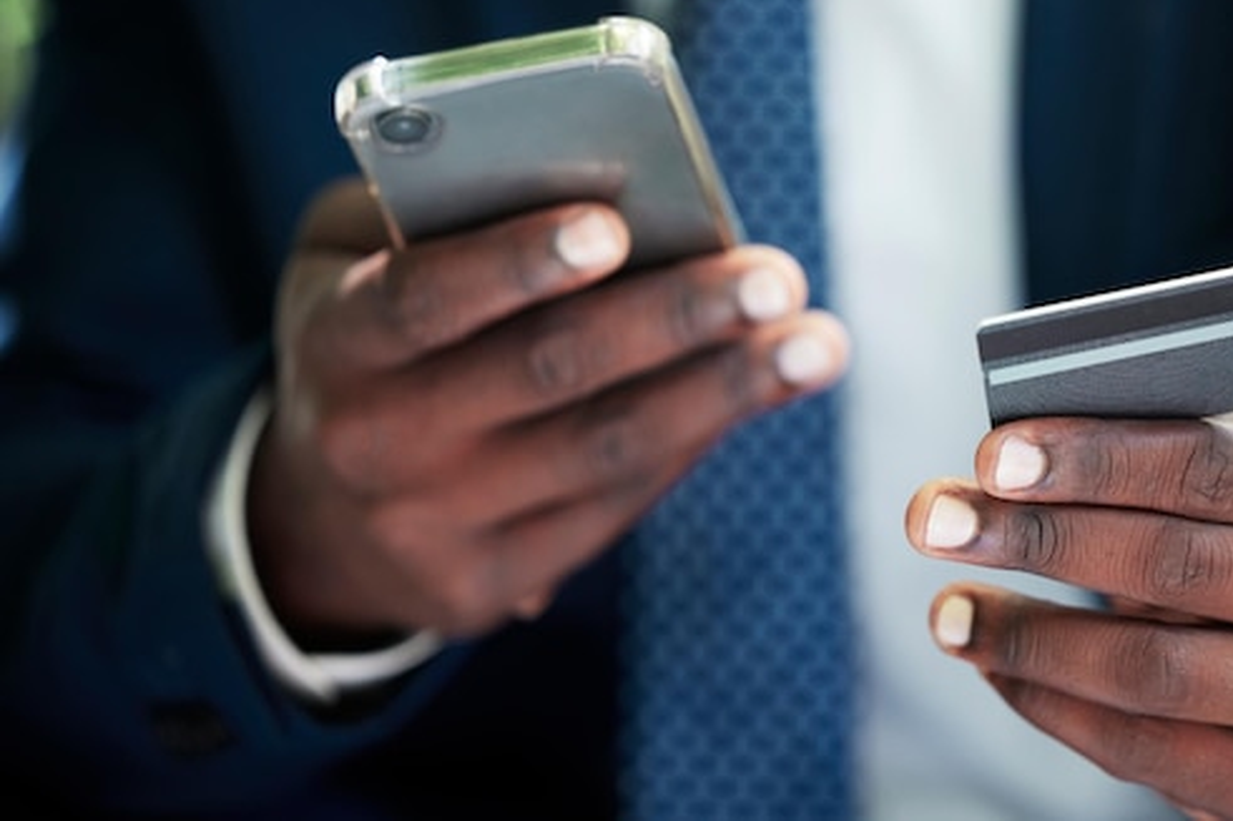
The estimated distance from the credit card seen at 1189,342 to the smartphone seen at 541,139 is 16.3 cm.
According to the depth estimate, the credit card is 52.7 cm from the camera.
